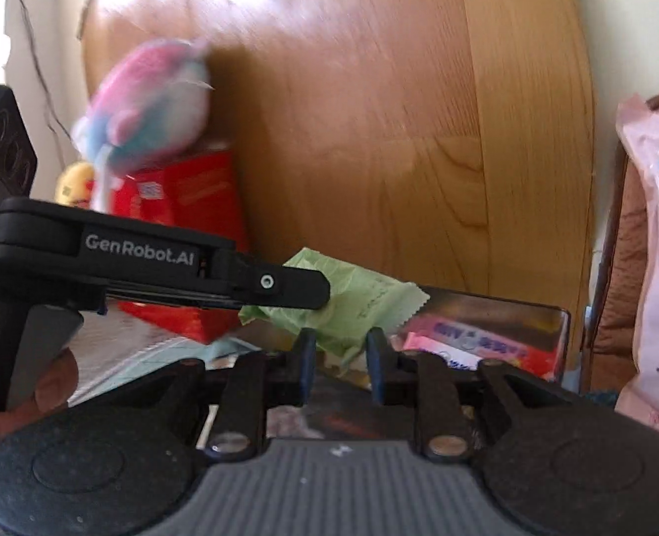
Report the depth difference of the open snack tin @ (553, 327) with respect to the point at (563, 501). I need it in centimeters.
=> Close to 16.5 centimetres.
Work out how far the point at (242, 400) is from the camera's viewpoint. I need it in centimeters.
=> About 7.1 centimetres from the camera.
How far is the point at (316, 21) from me, looking through this camera? I need it in centimeters.
=> Close to 27.4 centimetres.
From the camera's point of view, is the point at (175, 28) or the point at (477, 83) farther away?
=> I'd go with the point at (175, 28).
What's the range from the camera to the point at (164, 146)? I need it in centimeters.
=> Looks like 32.0 centimetres.
what is distance of the point at (298, 214) to the camera
I need it in centimeters.
=> Roughly 37.8 centimetres.
